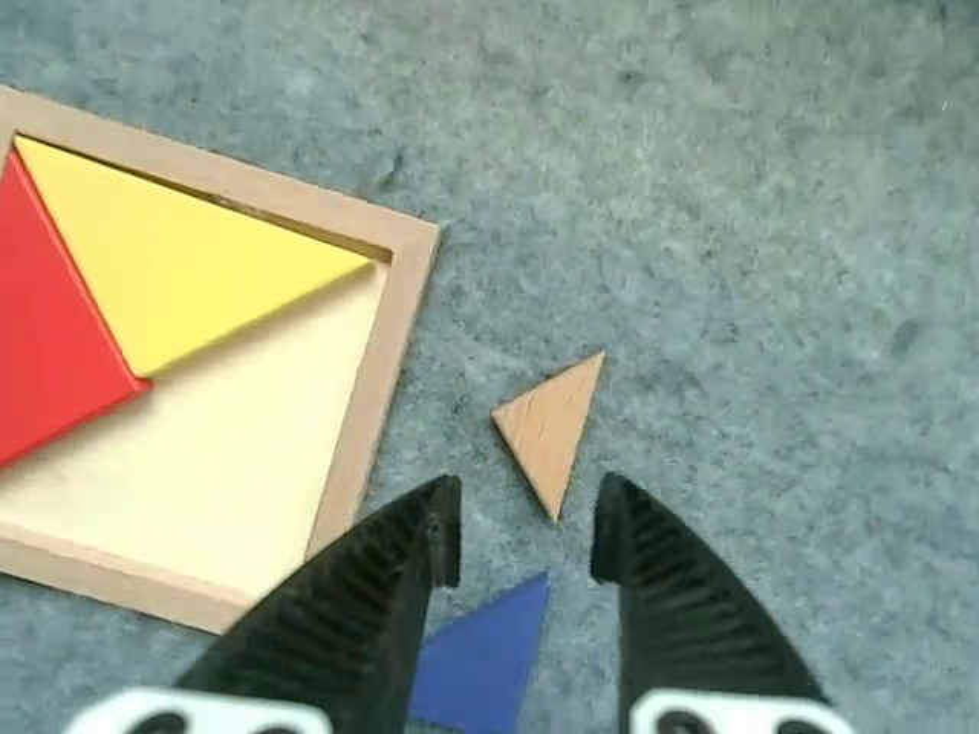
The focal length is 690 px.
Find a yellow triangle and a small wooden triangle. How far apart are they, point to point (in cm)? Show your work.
Yellow triangle: pixel (170, 253), depth ≈ 17.7 cm
Small wooden triangle: pixel (551, 430), depth ≈ 18.0 cm
Difference in the image plane ≈ 10.8 cm
Depth difference = 18.0 - 17.7 = 0.3 cm
Distance = √(difference in the image plane² + depth difference²) = √(10.8² + 0.3²) = 10.8 cm
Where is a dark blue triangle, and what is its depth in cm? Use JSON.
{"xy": [482, 659], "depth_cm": 18.2}
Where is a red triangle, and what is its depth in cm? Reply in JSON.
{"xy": [46, 344], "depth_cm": 17.6}
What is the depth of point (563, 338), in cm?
18.7
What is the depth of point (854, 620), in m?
0.192
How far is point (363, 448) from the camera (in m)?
0.181
